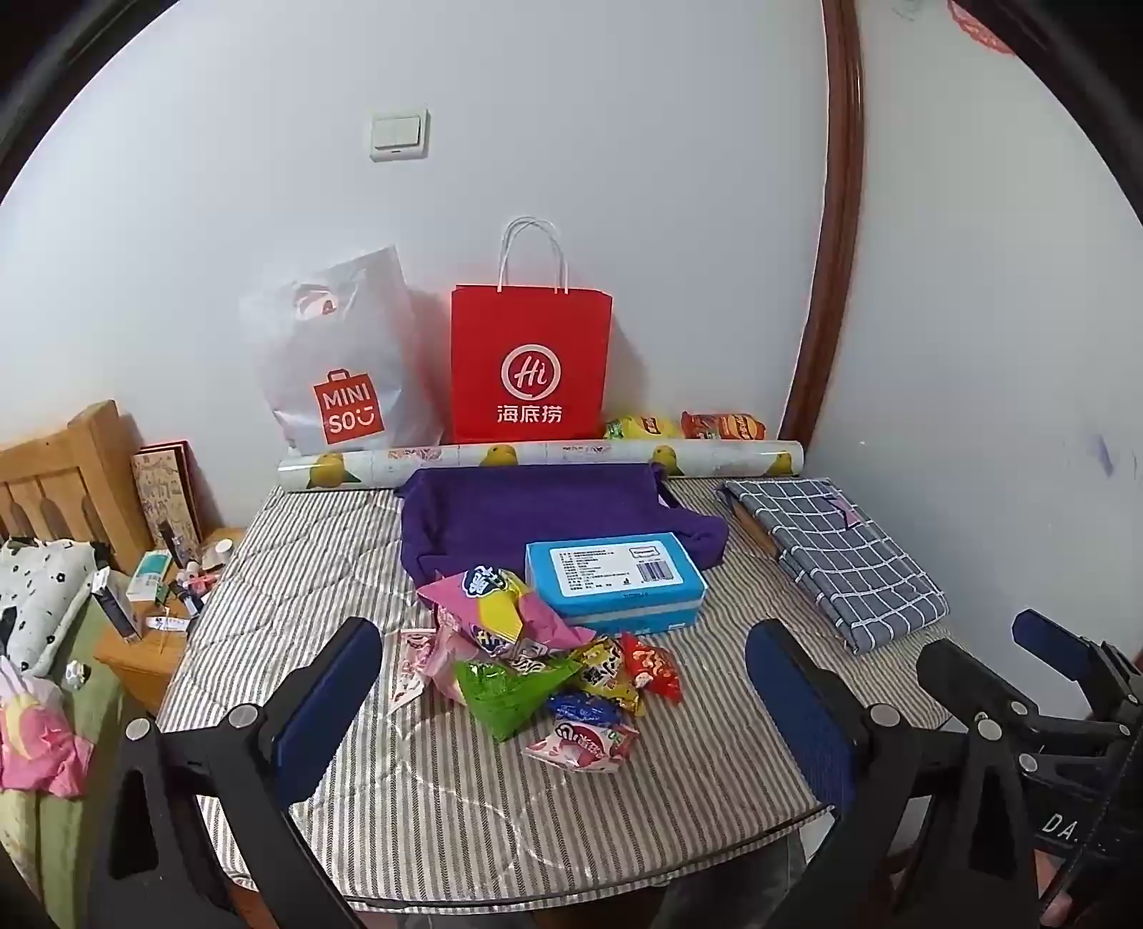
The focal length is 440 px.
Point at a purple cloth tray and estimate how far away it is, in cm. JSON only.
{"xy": [529, 512], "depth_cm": 56.8}
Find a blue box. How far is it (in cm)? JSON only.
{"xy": [615, 583], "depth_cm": 37.9}
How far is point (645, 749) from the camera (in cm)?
29.5
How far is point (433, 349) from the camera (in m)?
0.67
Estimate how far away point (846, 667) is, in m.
0.36
